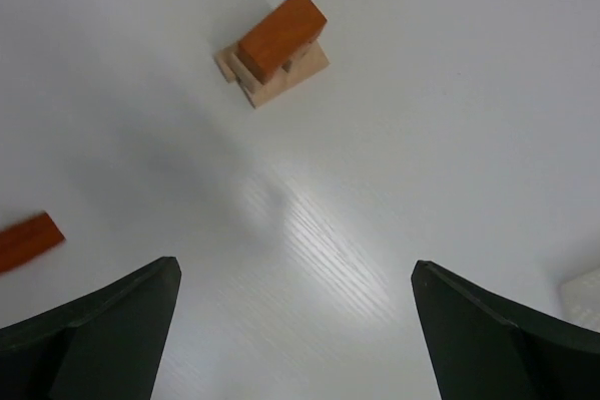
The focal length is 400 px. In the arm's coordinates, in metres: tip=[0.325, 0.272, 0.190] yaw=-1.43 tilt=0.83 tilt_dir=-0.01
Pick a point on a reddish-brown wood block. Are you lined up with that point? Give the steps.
Reddish-brown wood block: pixel (4, 252)
Going straight down, the gripper lands at: (257, 228)
Gap right in the picture ≈ -0.193 m
Gap up in the picture ≈ -0.012 m
Picture right, in the arm's axes = (cos(yaw), sin(yaw)) = (cos(-1.43), sin(-1.43)) = (0.140, -0.990)
Picture up, in the arm's axes = (-sin(yaw), cos(yaw)) = (0.990, 0.140)
Move = gap right · picture right + gap up · picture up = -0.193 · (0.140, -0.990) + (-0.012) · (0.990, 0.140) = (-0.039, 0.189) m
New position = tip + move = (0.325, 0.272) + (-0.039, 0.189) = (0.286, 0.461) m
Length of the move = √((-0.039)² + 0.189²) = 0.193 m
Lined up (within 0.02 m)? 0.193 ≥ 0.02, so no
